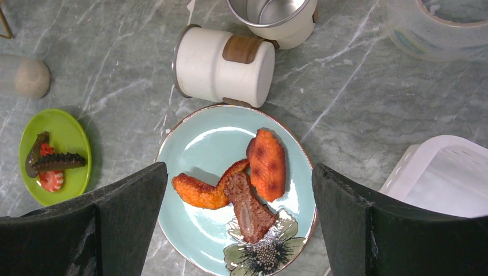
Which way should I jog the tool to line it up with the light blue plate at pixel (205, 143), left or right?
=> Left, judging by the image.
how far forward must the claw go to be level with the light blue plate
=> I'd say 10.5 cm.
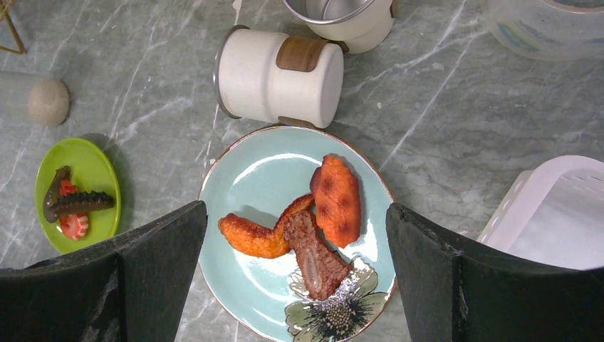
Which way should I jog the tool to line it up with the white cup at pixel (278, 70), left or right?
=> Left, judging by the image.
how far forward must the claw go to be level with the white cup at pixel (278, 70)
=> I'd say 11.5 cm.
